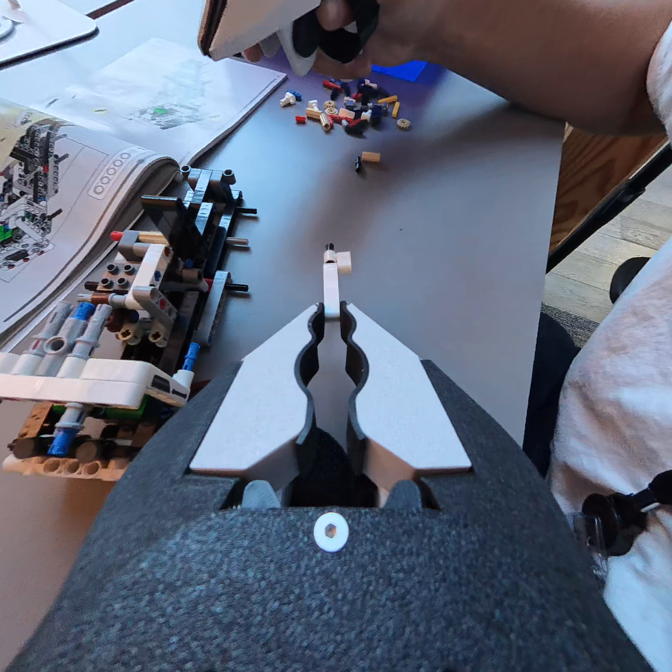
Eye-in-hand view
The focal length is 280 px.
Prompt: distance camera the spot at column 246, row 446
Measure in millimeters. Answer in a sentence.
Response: Relative to the camera, the spot at column 246, row 446 sits at a depth of 68 millimeters.

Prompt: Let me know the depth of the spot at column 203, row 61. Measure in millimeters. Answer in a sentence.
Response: The estimated depth of the spot at column 203, row 61 from the camera is 322 millimeters.

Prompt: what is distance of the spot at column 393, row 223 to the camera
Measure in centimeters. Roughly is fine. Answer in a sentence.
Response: The spot at column 393, row 223 lies at roughly 23 centimeters from the camera.

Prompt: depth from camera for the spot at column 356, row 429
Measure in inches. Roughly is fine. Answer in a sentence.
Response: The distance from the camera to the spot at column 356, row 429 is 3 inches.

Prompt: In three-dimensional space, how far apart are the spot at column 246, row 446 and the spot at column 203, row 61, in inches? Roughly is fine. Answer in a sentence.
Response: The real-world distance between the spot at column 246, row 446 and the spot at column 203, row 61 is approximately 17 inches.

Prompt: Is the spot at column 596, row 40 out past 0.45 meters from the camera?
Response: No.

